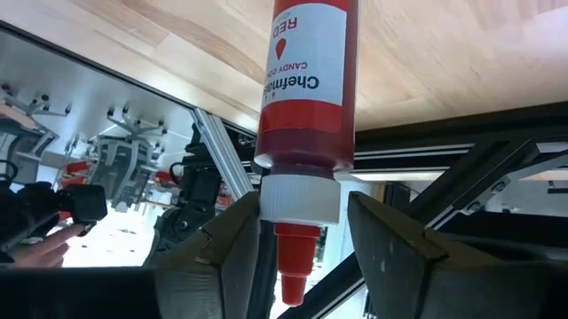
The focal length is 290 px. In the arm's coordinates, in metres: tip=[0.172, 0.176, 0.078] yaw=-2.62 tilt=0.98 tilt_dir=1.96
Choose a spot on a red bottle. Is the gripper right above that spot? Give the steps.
Red bottle: at (304, 143)
Going straight down, the gripper lands at: (345, 12)
Gap right in the image ≈ -0.007 m
Gap up in the image ≈ 0.019 m (measured parallel to the ground, though from here the point appears below the landing spot)
Image right, in the arm's axes = (cos(yaw), sin(yaw)) = (cos(-2.62), sin(-2.62)) = (-0.867, -0.498)
Image up, in the arm's axes = (-sin(yaw), cos(yaw)) = (0.498, -0.867)
Move = gap right * image right + gap up * image up = -0.007 * (-0.867, -0.498) + 0.019 * (0.498, -0.867) = (0.016, -0.013) m
Target = tip + move = (0.172, 0.176) + (0.016, -0.013) = (0.188, 0.163) m
Distance to move = sqrt(0.016^2 + (-0.013)^2) = 0.021 m
Lined up (within 0.02 m)? 0.021 >= 0.02, so no
